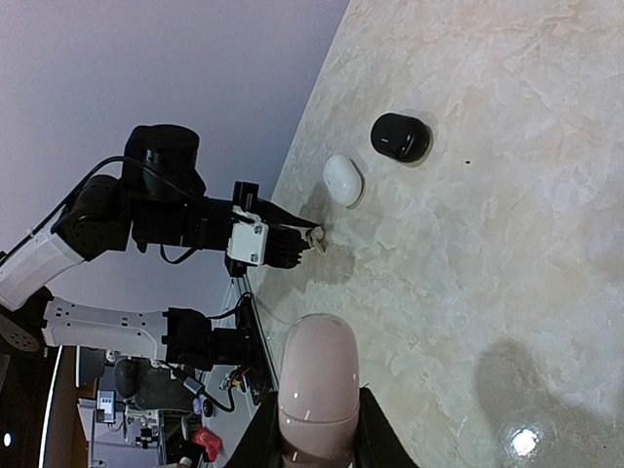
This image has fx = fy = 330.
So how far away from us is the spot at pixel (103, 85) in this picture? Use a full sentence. The estimated depth of the spot at pixel (103, 85) from the camera is 43.2 centimetres.
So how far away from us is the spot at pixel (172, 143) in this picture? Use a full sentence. The estimated depth of the spot at pixel (172, 143) from the camera is 28.4 centimetres.
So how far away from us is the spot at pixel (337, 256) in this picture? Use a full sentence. The estimated depth of the spot at pixel (337, 256) from the camera is 35.3 centimetres.
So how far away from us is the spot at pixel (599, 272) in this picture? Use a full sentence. The estimated depth of the spot at pixel (599, 272) from the camera is 12.5 centimetres.
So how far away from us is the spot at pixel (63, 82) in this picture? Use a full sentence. The estimated depth of the spot at pixel (63, 82) from the camera is 40.0 centimetres.
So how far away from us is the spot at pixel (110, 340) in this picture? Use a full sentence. The estimated depth of the spot at pixel (110, 340) from the camera is 41.5 centimetres.
